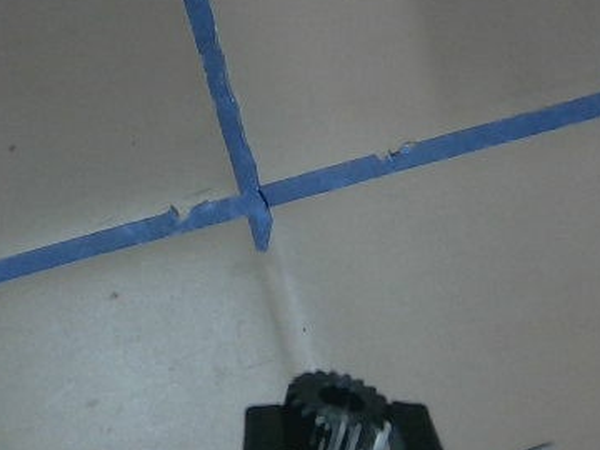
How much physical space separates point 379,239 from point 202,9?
0.12 metres

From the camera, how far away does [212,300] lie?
13.29 inches

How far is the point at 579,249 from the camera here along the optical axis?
0.33 metres

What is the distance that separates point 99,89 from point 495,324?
0.20 meters

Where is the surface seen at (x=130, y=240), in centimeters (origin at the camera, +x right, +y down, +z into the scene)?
(-7.3, 0.7, 33.1)

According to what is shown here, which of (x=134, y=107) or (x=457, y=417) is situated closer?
(x=134, y=107)

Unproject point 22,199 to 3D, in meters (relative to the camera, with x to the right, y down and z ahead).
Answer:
(-0.119, -0.011, 0.327)

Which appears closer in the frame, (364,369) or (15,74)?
(15,74)

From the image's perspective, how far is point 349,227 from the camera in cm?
33.0

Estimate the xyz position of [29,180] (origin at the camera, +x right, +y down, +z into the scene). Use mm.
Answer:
(-115, -19, 325)

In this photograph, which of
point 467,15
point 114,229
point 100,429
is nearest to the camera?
point 467,15

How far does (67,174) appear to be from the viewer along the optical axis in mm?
325

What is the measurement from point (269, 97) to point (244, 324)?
0.327 feet

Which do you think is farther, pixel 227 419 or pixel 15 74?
pixel 227 419

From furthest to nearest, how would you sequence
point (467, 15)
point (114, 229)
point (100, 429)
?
point (100, 429) → point (114, 229) → point (467, 15)

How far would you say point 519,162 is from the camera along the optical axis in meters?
0.32

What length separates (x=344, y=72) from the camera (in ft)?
1.03

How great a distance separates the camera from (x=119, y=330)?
1.118ft

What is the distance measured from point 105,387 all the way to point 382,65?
186 millimetres

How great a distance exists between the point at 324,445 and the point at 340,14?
0.20 m

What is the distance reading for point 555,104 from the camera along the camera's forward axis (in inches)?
12.48

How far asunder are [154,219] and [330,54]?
0.10 metres

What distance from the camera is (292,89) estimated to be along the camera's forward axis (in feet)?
1.04
